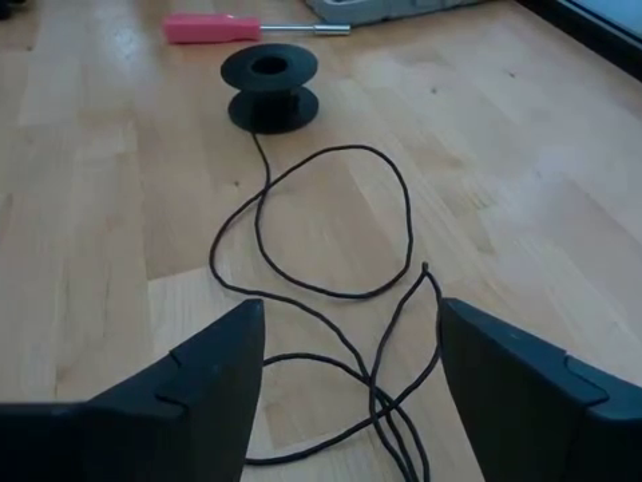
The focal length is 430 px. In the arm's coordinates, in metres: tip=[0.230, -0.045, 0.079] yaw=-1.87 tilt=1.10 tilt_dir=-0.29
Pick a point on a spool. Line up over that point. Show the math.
Spool: pixel (269, 68)
Going straight down, the gripper lands at: (338, 434)
Error right in the picture ~ -0.039 m
Error up in the picture ~ 0.235 m
Picture right, in the arm's axes = (cos(yaw), sin(yaw)) = (cos(-1.87), sin(-1.87)) = (-0.295, -0.956)
Picture up, in the arm's axes = (-sin(yaw), cos(yaw)) = (0.956, -0.295)
Move = error right * picture right + error up * picture up = -0.039 * (-0.295, -0.956) + 0.235 * (0.956, -0.295) = (0.236, -0.032) m
Target = tip + move = (0.230, -0.045) + (0.236, -0.032) = (0.466, -0.077) m
Length of the move = sqrt(0.236**2 + (-0.032)**2) = 0.238 m
Lined up before the move (within 0.02 m)? 0.238 >= 0.02, so no
